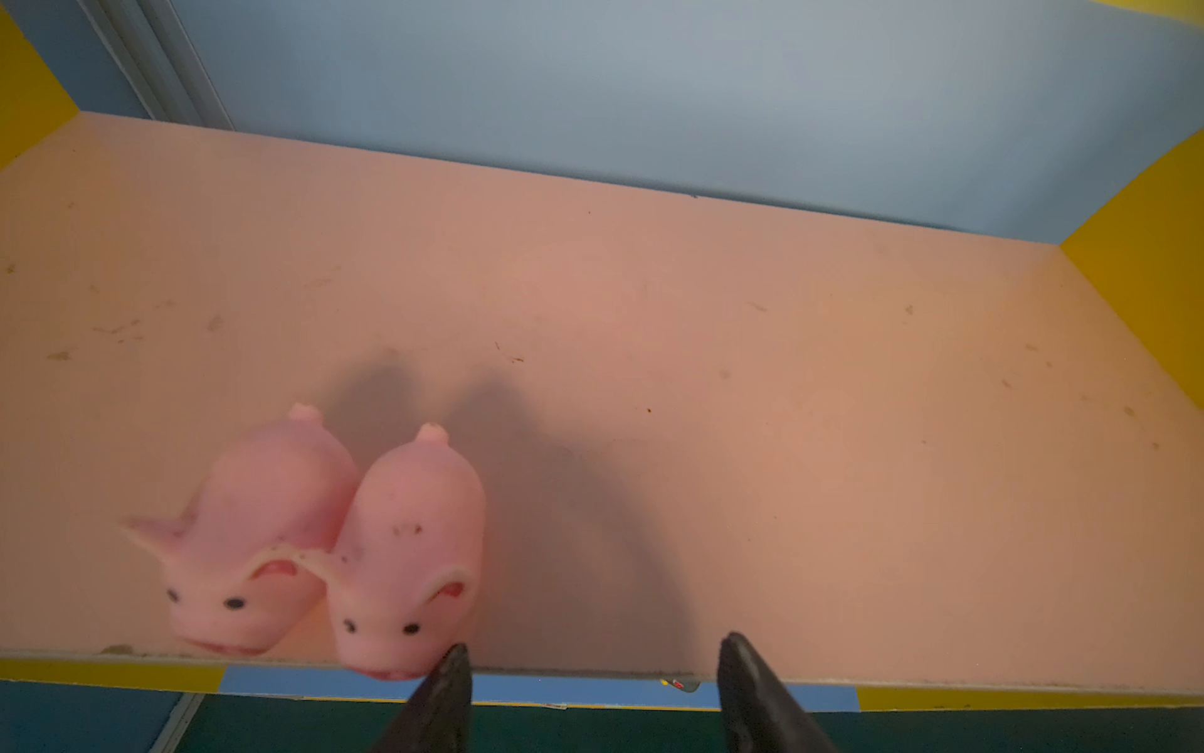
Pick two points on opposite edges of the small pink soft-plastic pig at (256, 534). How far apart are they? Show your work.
Real size ≈ 3.5 cm
Edges: (210, 471), (310, 609)
Size in the image = sqrt((310 - 210)^2 + (609 - 471)^2) = 170 px
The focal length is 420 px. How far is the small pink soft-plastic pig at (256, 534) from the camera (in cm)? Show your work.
Depth = focal length * real size / size in the image = 420 * 3.5 / 170 = 8.6 cm
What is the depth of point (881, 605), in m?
0.118
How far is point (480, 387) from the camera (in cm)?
13.9
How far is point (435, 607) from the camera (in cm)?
8.5
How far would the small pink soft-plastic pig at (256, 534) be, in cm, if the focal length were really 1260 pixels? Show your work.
Depth = focal length * real size / size in the image = 1260 * 3.5 / 170 = 25.9 cm
